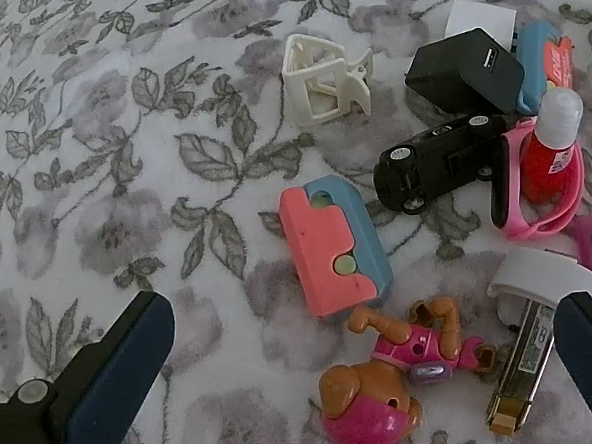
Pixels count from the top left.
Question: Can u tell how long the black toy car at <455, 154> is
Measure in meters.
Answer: Approximately 0.08 meters.

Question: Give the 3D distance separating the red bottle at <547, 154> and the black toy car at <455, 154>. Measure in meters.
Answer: My estimate is 0.05 meters.

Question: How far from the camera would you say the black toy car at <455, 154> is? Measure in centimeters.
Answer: The black toy car at <455, 154> sits about 22 centimeters away.

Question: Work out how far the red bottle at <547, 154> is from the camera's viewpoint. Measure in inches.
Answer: Close to 8 inches.

